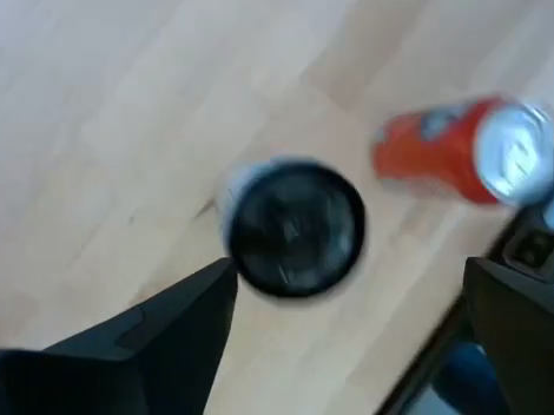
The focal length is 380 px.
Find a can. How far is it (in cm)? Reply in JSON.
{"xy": [470, 150], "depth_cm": 20.3}
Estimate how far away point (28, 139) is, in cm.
24.7
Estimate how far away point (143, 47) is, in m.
0.258
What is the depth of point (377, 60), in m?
0.304
